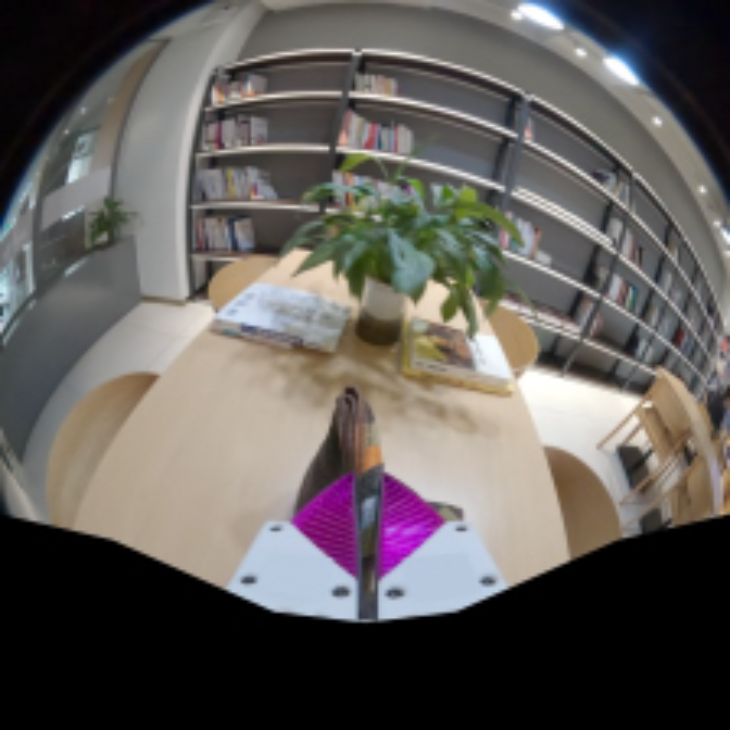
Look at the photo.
Prompt: Say the depth of the point at (193, 301).
(A) 26 cm
(B) 197 cm
(C) 100 cm
(D) 51 cm
Response: B

Prompt: What is the distance between the camera and the point at (392, 158)?
(A) 242 cm
(B) 133 cm
Response: B

Prompt: How much more depth does the point at (246, 210) have than the point at (249, 141)?
(A) 5 cm
(B) 11 cm
(C) 49 cm
(D) 23 cm
Response: C

Prompt: From the point at (386, 164), how far is the point at (249, 141)?
(A) 150 cm
(B) 95 cm
Response: B

Prompt: Which one is deeper in the image, the point at (353, 549) or the point at (588, 422)?
(A) the point at (588, 422)
(B) the point at (353, 549)
Response: A

Prompt: Next, the distance between the point at (588, 422) and the point at (246, 210).
(A) 308 cm
(B) 146 cm
Response: A

